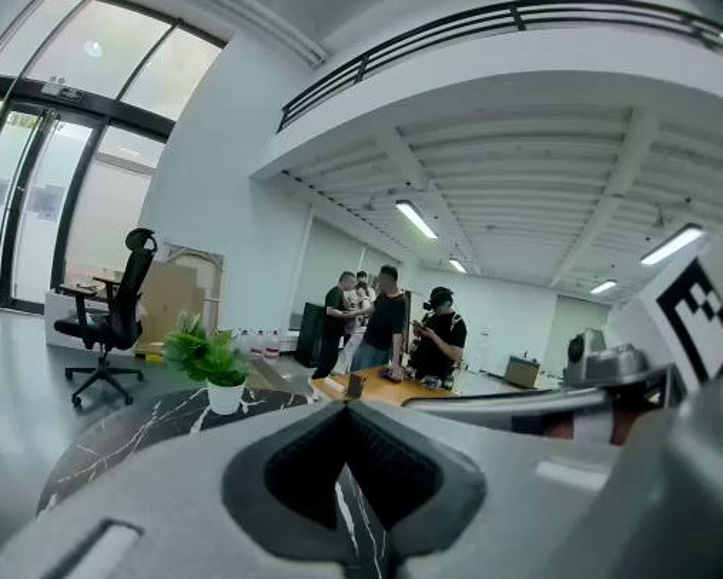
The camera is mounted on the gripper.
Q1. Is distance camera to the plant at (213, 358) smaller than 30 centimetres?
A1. no

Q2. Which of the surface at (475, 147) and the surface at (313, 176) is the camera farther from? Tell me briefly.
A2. Probably the surface at (313, 176).

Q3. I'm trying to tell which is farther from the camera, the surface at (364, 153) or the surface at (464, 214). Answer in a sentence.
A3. I think the surface at (464, 214).

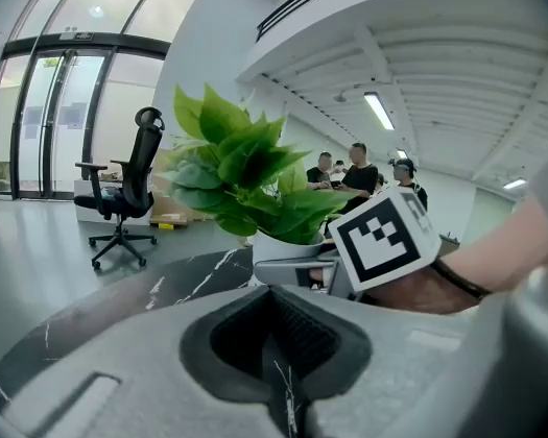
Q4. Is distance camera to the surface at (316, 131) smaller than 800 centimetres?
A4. yes

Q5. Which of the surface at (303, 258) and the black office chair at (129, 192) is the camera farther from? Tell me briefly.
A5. Probably the black office chair at (129, 192).

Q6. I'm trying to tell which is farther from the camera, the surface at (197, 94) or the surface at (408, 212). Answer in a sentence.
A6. I think the surface at (197, 94).

